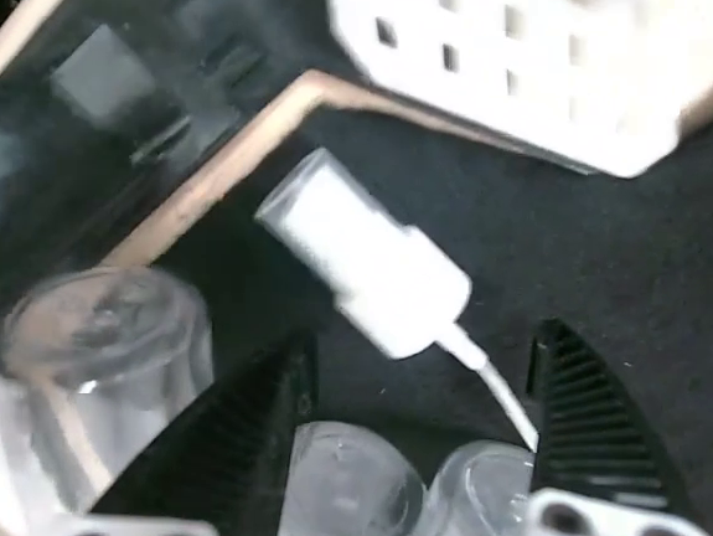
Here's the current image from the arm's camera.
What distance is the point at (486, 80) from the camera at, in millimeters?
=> ~104 millimeters
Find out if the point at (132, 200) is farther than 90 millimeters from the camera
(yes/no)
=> Yes
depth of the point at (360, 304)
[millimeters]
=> ~129 millimeters
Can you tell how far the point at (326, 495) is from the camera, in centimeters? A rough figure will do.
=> ~15 centimeters
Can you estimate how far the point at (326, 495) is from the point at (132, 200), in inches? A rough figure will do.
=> ~4 inches
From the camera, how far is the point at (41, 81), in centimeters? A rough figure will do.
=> ~10 centimeters
